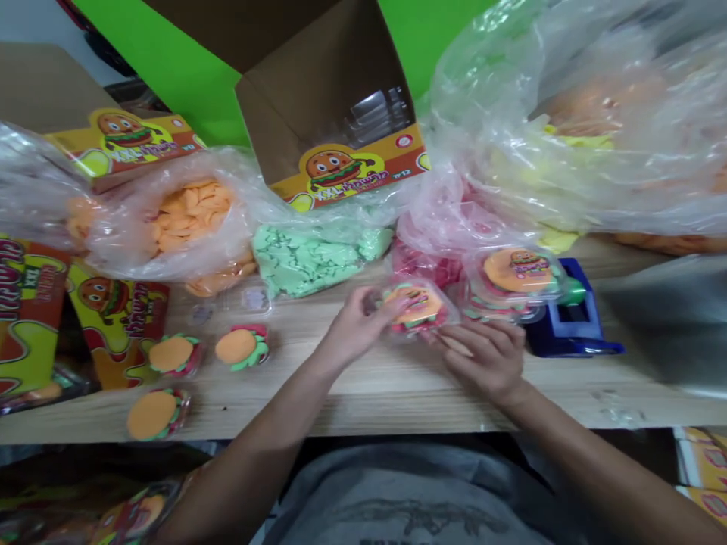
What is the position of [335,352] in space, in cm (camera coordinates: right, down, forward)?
(-2.6, 9.7, 21.6)

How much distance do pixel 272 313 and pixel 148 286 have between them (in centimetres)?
22.4

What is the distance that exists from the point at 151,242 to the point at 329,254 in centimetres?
33.5

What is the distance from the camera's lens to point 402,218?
1.073 feet

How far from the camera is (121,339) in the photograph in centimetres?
31.2

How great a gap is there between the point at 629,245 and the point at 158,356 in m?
0.734

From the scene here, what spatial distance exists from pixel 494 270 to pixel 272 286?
12.43 inches

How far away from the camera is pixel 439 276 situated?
0.357 meters

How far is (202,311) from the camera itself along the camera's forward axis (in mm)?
391

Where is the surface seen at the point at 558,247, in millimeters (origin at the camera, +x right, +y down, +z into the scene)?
(294, -50, 378)

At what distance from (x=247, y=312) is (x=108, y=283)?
0.642ft

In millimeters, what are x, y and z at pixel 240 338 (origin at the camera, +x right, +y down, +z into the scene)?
(-170, 121, 320)

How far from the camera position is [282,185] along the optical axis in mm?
293

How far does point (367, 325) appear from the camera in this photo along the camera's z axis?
0.745ft

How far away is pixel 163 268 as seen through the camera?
30.2cm

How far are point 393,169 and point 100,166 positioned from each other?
1.411ft

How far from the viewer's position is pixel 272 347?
1.122ft

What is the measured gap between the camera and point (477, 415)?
11.38 inches
